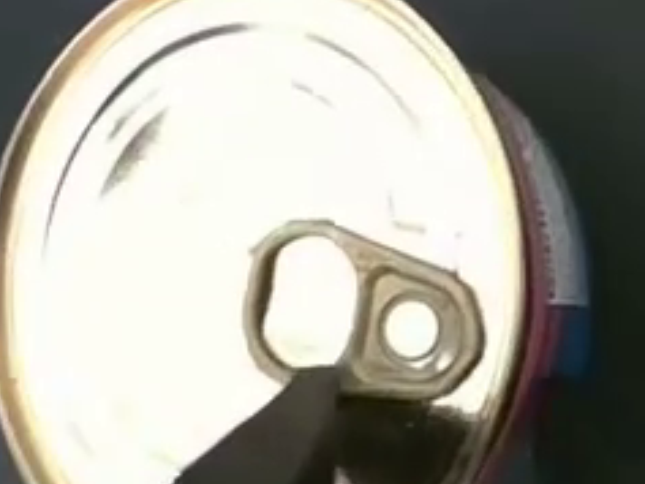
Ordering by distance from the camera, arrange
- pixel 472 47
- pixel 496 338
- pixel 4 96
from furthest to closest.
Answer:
pixel 4 96
pixel 472 47
pixel 496 338

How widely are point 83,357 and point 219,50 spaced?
0.048 metres

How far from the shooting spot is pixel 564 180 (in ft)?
0.433

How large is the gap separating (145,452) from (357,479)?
0.035m

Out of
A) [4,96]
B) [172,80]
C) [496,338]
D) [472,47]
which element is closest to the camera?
[496,338]

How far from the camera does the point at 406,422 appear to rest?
10.1 centimetres

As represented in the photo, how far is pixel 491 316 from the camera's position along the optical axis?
98mm

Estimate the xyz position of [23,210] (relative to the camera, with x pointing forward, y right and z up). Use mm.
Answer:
(136, -45, 5)

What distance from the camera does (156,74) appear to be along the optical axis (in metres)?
0.124

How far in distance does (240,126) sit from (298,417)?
0.045 m

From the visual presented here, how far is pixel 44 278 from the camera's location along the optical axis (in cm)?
13.3

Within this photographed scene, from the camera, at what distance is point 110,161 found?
0.129 metres

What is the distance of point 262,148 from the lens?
115mm

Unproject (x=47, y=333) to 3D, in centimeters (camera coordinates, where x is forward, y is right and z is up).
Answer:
(13.2, -4.0, -1.4)

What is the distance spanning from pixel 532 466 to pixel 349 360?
0.046 meters

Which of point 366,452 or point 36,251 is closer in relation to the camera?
point 366,452

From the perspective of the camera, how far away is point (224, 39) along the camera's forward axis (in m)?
0.118

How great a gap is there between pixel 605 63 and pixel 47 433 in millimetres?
100

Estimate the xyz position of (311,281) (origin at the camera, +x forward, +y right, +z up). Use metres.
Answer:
(0.111, -0.001, -0.005)

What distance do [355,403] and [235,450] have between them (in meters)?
0.027

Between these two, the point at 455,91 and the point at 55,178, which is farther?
the point at 55,178

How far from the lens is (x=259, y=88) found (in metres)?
0.115
